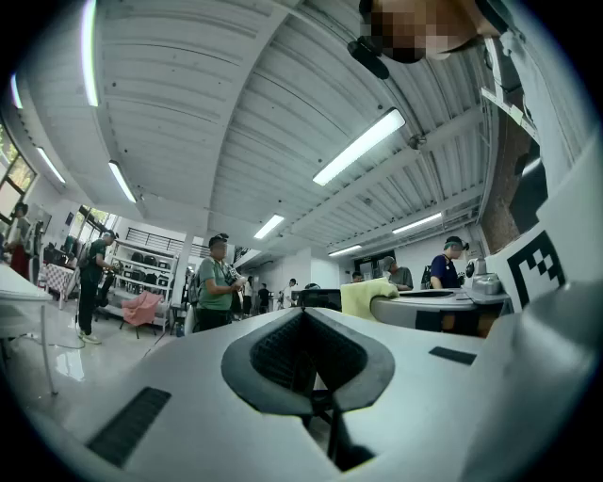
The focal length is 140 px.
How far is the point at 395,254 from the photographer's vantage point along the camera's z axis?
16.076 ft

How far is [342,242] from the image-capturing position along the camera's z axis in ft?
16.349

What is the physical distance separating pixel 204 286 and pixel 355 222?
11.967 ft

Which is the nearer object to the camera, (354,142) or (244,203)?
(354,142)

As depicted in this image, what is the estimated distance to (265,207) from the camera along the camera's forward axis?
3153 millimetres

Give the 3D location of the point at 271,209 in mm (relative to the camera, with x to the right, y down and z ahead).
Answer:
(-699, -686, 3237)

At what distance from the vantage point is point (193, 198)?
266.0cm

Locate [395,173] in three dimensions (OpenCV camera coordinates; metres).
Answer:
(1.621, -1.139, 2.106)

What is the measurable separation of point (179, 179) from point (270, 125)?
6.776ft

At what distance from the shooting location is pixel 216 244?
1554mm

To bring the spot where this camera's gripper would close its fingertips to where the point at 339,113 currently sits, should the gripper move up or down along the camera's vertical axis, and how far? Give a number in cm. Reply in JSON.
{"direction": "up", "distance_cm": 151.4}

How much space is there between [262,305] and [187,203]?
14.652 ft

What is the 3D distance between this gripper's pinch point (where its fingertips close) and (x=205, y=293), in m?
1.713

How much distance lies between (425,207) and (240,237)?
5572 mm

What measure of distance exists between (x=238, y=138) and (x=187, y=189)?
1718 millimetres

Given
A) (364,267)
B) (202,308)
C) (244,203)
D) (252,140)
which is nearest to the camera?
(202,308)

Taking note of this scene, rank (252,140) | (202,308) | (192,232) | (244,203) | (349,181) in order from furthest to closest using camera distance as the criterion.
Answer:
(192,232)
(244,203)
(349,181)
(252,140)
(202,308)

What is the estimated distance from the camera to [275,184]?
8.107 ft

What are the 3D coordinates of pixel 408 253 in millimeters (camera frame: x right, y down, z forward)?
(3920, 546, 4554)

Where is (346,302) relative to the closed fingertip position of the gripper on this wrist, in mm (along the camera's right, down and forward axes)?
(50, 31, 65)

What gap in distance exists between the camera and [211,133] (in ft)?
4.781

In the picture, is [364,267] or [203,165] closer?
[203,165]

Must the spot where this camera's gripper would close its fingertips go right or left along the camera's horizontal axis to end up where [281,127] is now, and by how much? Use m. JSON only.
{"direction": "left", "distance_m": 0.266}

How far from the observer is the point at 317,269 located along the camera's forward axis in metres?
5.017

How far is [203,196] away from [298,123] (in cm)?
237.5

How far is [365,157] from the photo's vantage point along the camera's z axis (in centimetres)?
187.8
